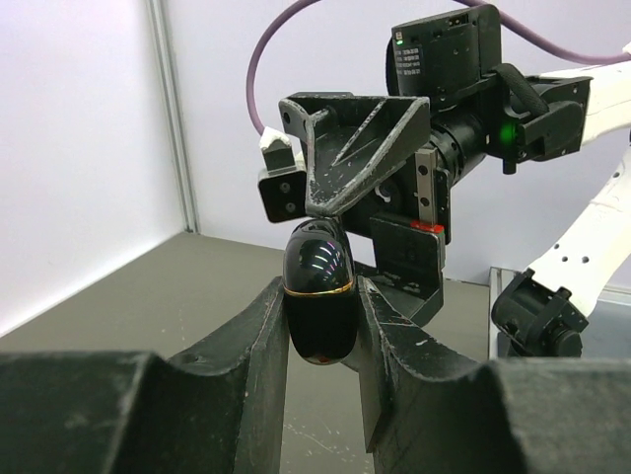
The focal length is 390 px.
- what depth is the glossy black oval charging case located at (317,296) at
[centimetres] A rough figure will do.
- Relative to the camera, the glossy black oval charging case located at (317,296) sits at a depth of 11 cm.
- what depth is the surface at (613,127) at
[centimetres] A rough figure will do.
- Relative to the camera, the surface at (613,127) sits at a depth of 32 cm.
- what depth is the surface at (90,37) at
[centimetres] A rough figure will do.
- Relative to the camera, the surface at (90,37) sits at a depth of 69 cm.
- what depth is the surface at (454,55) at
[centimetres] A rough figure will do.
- Relative to the camera, the surface at (454,55) sits at a depth of 25 cm.
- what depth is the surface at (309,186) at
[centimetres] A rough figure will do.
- Relative to the camera, the surface at (309,186) sits at a depth of 17 cm.
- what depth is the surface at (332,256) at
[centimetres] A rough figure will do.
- Relative to the camera, the surface at (332,256) sits at a depth of 12 cm.
